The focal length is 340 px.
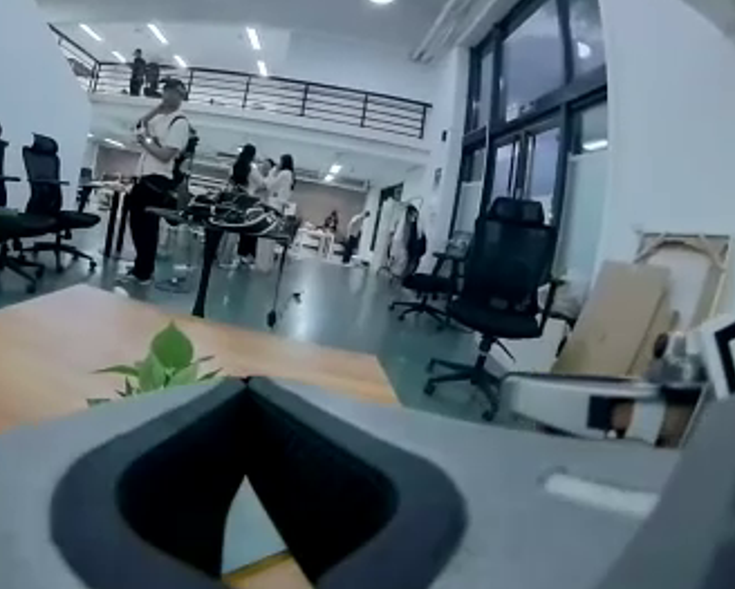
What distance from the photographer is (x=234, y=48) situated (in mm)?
5247

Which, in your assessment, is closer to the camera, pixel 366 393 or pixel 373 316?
pixel 366 393

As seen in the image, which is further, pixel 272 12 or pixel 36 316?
pixel 272 12

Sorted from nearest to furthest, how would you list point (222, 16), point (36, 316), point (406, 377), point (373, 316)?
1. point (36, 316)
2. point (406, 377)
3. point (373, 316)
4. point (222, 16)

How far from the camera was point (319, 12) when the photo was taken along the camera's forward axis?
496.5 centimetres

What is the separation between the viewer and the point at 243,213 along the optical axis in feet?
4.667

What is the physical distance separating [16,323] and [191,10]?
7.190 meters

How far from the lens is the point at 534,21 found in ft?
12.603

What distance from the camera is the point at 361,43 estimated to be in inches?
224.21

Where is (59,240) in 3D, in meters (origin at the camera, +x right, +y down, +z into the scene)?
(-2.460, -0.334, 1.968)

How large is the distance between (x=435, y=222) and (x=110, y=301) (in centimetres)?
548.0

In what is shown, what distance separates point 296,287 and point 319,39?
16.837 ft

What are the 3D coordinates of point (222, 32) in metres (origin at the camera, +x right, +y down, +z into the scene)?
(-2.530, -5.152, 4.920)

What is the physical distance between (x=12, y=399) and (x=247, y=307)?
2.417 m

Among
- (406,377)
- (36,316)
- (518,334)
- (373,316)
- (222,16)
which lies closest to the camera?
(36,316)

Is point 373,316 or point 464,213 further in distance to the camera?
point 464,213

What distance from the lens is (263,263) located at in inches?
171.17

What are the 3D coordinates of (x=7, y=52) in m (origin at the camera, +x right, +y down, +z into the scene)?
(-3.589, -2.443, 1.561)

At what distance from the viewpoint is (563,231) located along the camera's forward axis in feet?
11.654

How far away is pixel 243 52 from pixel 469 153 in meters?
4.837

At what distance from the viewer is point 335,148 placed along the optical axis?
232.09 inches

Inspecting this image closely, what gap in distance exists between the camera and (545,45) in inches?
144.69

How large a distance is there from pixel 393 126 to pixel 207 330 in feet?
20.263
